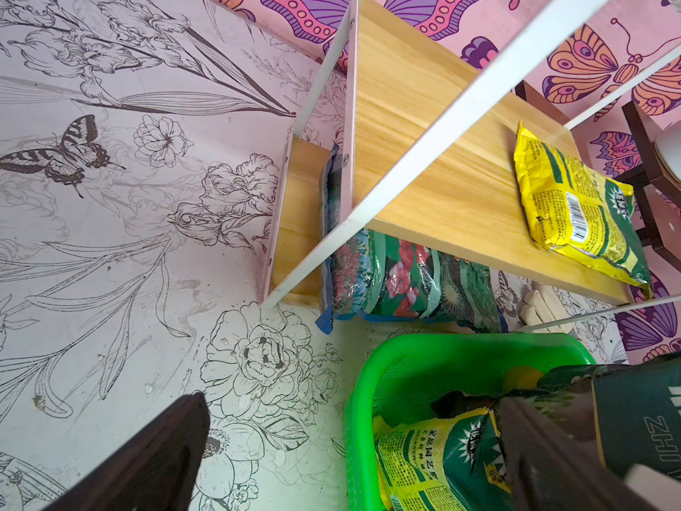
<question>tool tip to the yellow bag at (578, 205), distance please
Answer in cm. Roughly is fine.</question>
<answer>24 cm</answer>
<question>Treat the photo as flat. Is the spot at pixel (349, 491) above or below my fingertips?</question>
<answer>below</answer>
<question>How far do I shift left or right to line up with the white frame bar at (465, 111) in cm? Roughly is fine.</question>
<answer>4 cm to the right</answer>
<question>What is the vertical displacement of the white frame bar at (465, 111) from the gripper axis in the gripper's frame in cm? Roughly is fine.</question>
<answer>8 cm up</answer>
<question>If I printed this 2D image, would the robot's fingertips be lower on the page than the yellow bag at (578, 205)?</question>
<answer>yes</answer>
